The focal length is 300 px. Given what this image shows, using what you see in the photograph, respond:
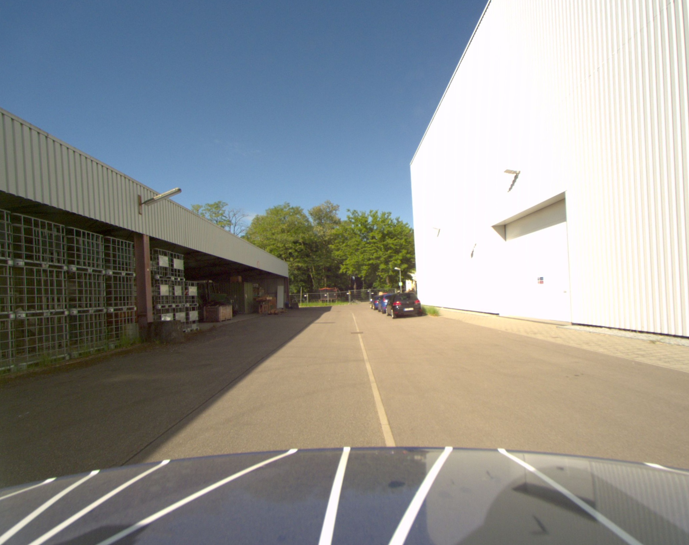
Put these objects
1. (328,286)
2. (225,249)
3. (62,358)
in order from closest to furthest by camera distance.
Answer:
(62,358), (225,249), (328,286)

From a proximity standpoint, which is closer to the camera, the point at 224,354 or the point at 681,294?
the point at 681,294

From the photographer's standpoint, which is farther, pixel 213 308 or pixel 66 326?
pixel 213 308

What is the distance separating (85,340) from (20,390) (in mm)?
4751

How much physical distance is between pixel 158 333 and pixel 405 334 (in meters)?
8.93

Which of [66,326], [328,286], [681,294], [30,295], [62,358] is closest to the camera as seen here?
[681,294]

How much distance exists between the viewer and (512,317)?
46.5 ft

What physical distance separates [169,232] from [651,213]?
602 inches

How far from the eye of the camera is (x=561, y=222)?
10949mm

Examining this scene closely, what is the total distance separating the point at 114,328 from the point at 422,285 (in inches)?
952

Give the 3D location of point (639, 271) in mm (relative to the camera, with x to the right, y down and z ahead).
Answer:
(7181, -9, 7290)

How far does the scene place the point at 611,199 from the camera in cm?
811

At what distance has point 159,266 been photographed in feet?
38.3

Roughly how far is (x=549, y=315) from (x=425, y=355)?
7.01m

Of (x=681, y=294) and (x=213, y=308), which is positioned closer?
(x=681, y=294)

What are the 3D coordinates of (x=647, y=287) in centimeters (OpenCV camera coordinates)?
(718, 36, 706)

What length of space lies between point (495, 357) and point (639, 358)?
2.55 meters

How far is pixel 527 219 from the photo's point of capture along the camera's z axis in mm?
12934

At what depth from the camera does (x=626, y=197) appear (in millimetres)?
7664

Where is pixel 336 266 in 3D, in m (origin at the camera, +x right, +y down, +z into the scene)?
(-1.50, -1.09, 60.47)

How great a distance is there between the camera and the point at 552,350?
691cm

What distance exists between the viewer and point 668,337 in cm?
656

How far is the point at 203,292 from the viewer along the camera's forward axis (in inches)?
891
